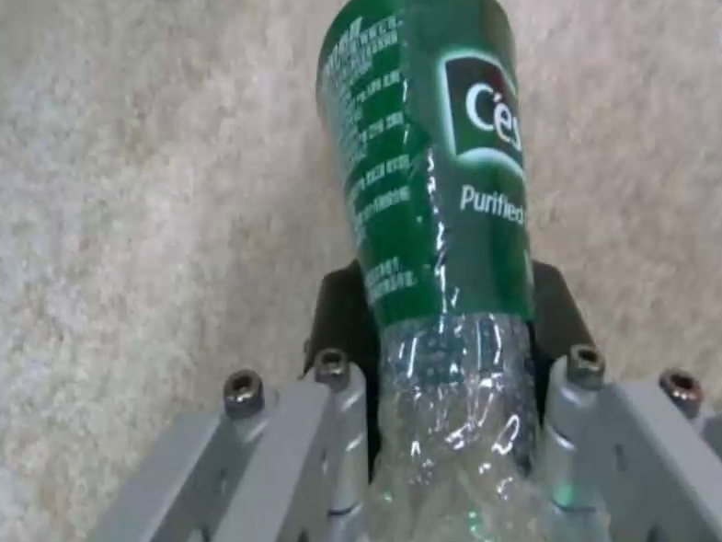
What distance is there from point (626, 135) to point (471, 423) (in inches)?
4.22

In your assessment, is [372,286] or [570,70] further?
[570,70]

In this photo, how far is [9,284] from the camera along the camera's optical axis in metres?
0.163

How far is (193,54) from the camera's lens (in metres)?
0.172

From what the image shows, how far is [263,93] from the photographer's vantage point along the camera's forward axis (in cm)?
16.6

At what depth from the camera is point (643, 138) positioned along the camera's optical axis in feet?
0.486

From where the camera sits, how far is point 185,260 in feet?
0.519

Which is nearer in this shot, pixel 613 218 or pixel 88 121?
pixel 613 218

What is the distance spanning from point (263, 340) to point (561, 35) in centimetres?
13.3

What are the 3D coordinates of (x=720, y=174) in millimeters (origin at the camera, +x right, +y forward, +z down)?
(122, 143, -25)

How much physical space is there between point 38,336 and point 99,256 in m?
0.028

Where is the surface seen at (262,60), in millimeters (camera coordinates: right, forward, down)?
(-36, 169, -59)

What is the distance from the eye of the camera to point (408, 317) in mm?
98

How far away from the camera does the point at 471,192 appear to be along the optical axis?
97 mm

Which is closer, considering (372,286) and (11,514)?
(372,286)

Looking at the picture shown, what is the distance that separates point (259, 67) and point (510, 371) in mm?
125

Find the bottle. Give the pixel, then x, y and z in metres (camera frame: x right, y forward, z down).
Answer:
(435, 216), at (0.016, 0.097, -0.009)

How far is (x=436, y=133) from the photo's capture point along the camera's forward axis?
0.323 ft
